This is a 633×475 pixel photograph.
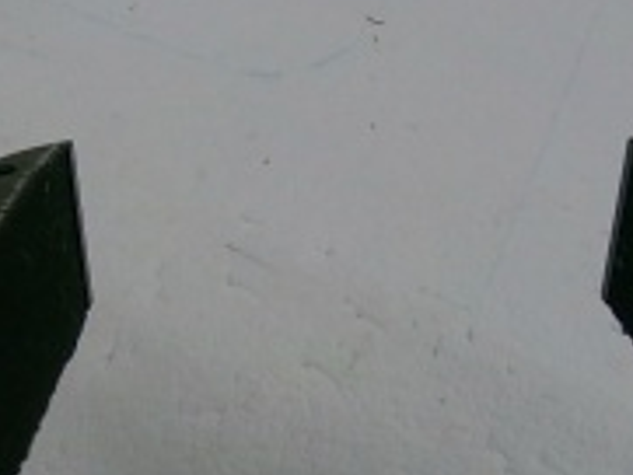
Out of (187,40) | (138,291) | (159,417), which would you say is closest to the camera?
(159,417)

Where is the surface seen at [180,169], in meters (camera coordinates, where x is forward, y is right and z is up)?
(0.215, -0.039, 0.019)

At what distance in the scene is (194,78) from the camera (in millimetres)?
240

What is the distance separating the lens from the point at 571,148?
233mm

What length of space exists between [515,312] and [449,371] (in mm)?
26

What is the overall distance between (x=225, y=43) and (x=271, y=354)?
0.390 ft

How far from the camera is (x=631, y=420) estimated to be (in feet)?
0.582

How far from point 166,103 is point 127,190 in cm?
3.7

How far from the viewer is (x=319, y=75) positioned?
9.70 inches

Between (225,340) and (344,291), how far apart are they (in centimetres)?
3.3

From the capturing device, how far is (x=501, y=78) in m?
0.252

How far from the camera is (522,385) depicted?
7.13 inches

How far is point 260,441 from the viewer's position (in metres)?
0.167

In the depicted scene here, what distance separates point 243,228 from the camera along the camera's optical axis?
20.4 centimetres

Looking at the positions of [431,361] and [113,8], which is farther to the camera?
[113,8]

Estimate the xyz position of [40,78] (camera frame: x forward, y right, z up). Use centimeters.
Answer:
(23.5, -8.7, 5.0)

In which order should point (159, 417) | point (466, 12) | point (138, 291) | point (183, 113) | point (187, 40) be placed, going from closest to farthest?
point (159, 417) < point (138, 291) < point (183, 113) < point (187, 40) < point (466, 12)

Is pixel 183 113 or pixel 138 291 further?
pixel 183 113

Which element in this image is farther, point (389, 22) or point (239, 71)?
point (389, 22)

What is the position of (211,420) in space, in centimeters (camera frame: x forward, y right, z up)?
(16.8, -2.3, -4.1)

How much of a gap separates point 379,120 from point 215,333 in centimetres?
9.0

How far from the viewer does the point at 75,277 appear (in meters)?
0.107

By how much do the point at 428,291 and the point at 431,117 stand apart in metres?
0.067
